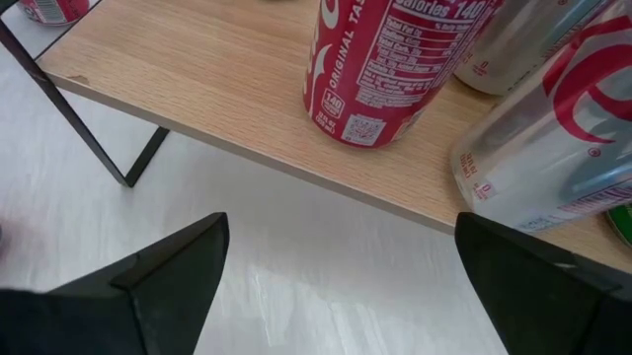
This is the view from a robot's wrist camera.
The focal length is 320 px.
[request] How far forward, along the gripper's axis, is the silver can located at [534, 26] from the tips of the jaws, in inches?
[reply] about 3.5 in
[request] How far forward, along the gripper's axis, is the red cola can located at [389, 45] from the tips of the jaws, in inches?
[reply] about 1.2 in
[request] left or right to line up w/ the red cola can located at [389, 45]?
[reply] right
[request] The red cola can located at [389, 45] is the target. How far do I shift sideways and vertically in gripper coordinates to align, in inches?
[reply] right by 0.6 in, then up by 2.4 in
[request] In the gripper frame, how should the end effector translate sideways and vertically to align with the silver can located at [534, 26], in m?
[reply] right by 0.105 m, then up by 0.072 m
